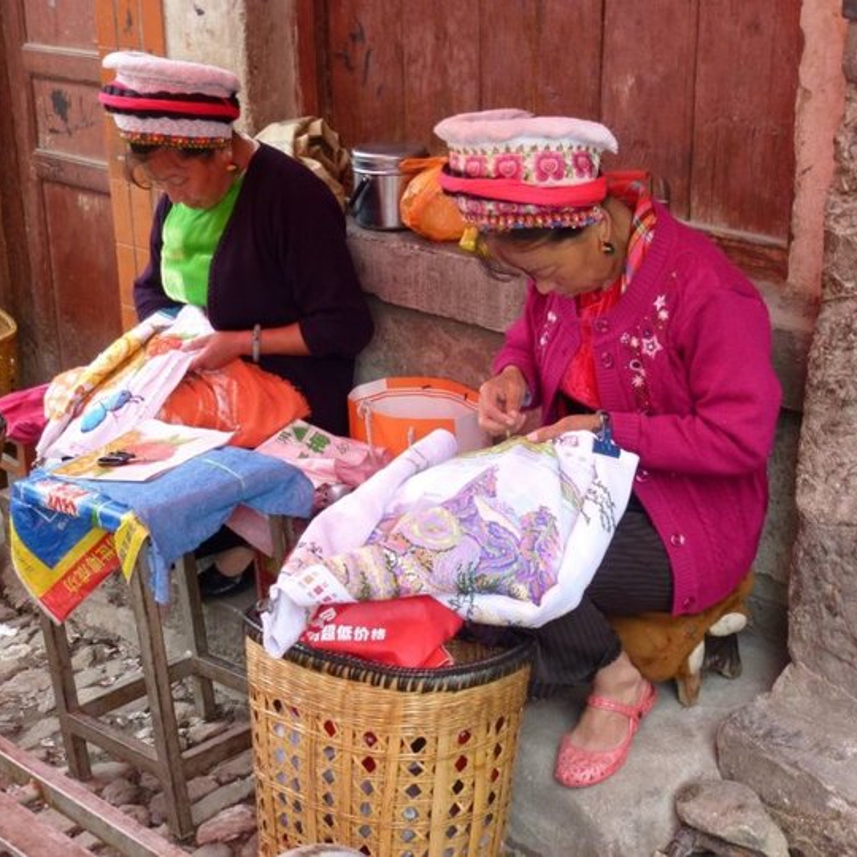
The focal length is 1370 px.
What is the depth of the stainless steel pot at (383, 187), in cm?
390.6
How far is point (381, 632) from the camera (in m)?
2.518
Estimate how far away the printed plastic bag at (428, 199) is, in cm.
379.5
